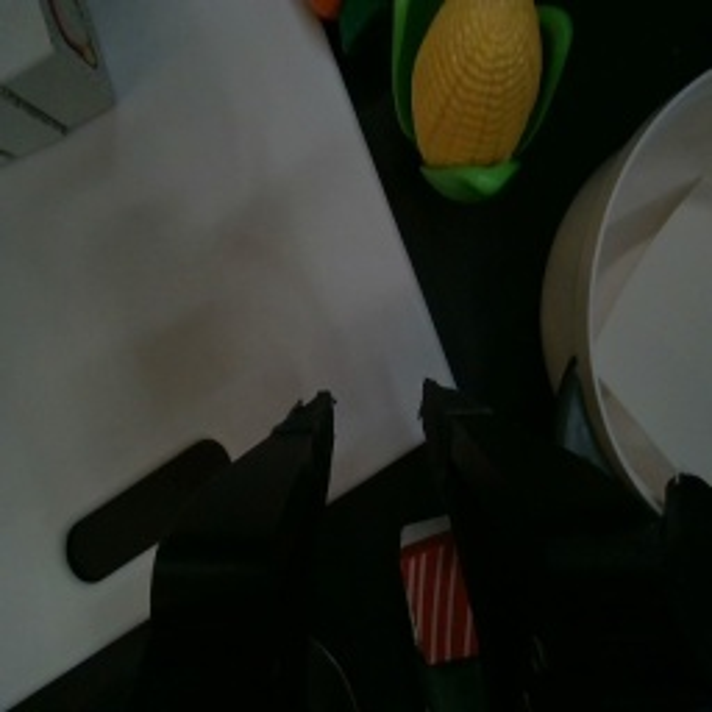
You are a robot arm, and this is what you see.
(1) What's the depth of the surface at (x=552, y=343) in this frame, in centimetres? Tell me briefly.
Solution: Looks like 17.0 cm.
(2) Next, the distance between the black cleaver handle seen at (x=148, y=510) and the surface at (x=351, y=346). (in centimetres) Tell me briefly.
Solution: approx 10.5 cm
(3) How far from the camera would you say the black cleaver handle seen at (x=148, y=510) is, in centimetres? Tell me briefly.
Solution: Depth: 19.1 cm.
(4) Under 8.8 cm from the camera, the surface at (x=362, y=591)? Write 1 for yes and 0 for no.
Solution: 0
(5) Is the surface at (x=129, y=235) further away from the camera than the surface at (x=223, y=485)? Write 1 for yes and 0 for no.
Solution: 1
(6) What is the depth value of the surface at (x=154, y=471), in centimetres? Answer in a sentence.
Solution: The camera is 19.1 cm from the surface at (x=154, y=471).
